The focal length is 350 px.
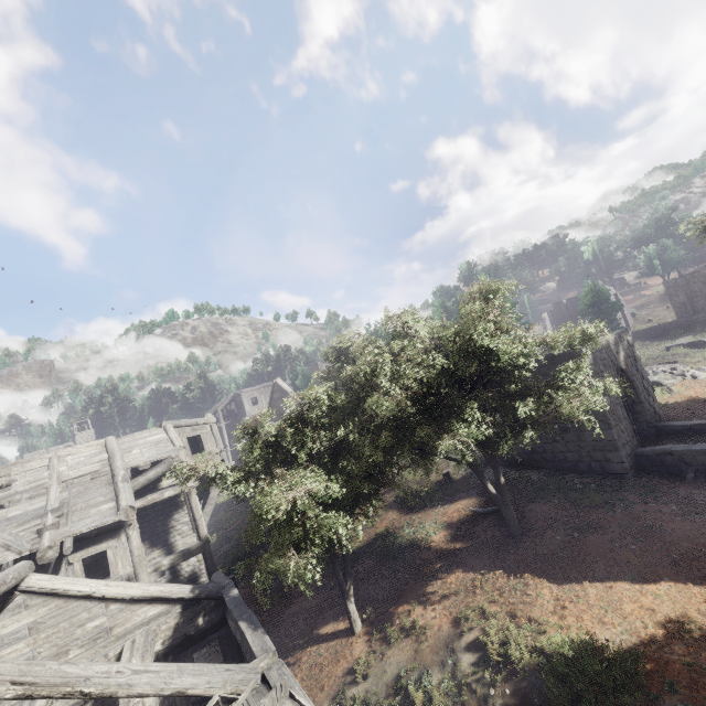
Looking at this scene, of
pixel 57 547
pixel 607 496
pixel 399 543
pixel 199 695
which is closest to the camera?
pixel 199 695

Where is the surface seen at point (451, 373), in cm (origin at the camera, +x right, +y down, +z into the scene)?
(324, 67, 1160)

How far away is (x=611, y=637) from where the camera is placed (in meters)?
7.43

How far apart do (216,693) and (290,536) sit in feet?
11.7

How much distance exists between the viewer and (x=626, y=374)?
15797mm

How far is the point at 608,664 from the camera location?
694 cm

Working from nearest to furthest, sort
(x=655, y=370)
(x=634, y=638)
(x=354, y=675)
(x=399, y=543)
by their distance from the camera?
(x=634, y=638)
(x=354, y=675)
(x=399, y=543)
(x=655, y=370)

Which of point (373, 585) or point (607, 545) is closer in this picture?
point (607, 545)

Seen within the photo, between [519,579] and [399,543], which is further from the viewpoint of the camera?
[399,543]

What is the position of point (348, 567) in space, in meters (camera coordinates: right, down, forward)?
(-0.17, 7.13, 11.73)

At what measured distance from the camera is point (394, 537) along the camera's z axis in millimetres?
15414

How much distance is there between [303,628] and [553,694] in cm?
882

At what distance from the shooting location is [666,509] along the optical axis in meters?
10.8

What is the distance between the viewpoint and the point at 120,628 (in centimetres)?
938

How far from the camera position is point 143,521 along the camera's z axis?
664 inches

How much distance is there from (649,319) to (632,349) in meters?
38.2

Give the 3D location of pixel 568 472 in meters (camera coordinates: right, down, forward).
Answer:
(9.08, 5.04, 14.86)

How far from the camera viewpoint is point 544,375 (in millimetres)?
15211

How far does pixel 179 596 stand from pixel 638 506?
14.2 meters

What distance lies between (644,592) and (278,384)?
24.6 meters

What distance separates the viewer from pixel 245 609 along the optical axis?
29.8 feet

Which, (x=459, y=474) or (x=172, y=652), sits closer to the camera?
(x=172, y=652)

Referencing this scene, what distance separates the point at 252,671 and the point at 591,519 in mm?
10576
